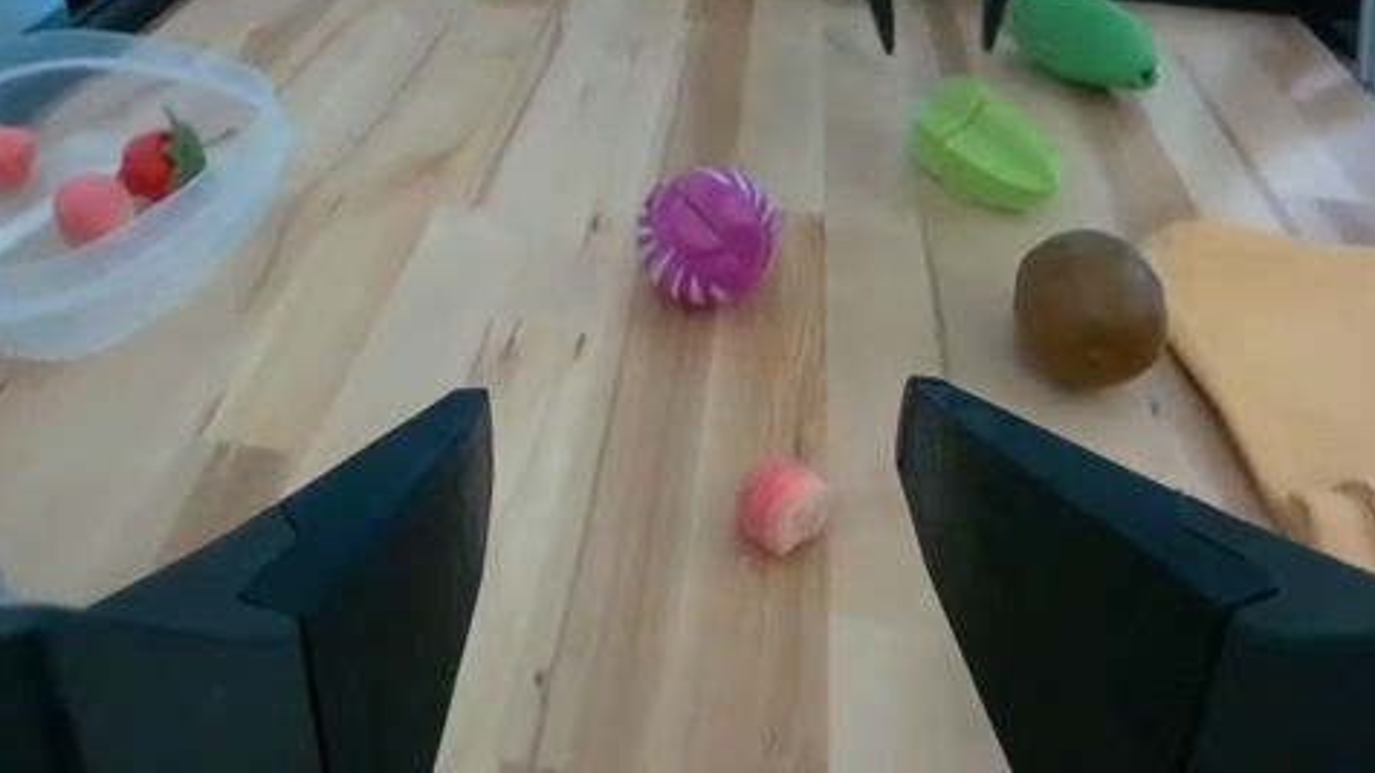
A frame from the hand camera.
width of the pink striped ball at (707, 221) (cm)	5.3
the red toy strawberry at (163, 154) or the green ribbed toy vegetable at (1081, 36) nearer camera	red toy strawberry
distance between the red toy strawberry at (163, 154) and the pink striped ball at (707, 221) (cm)	23.3
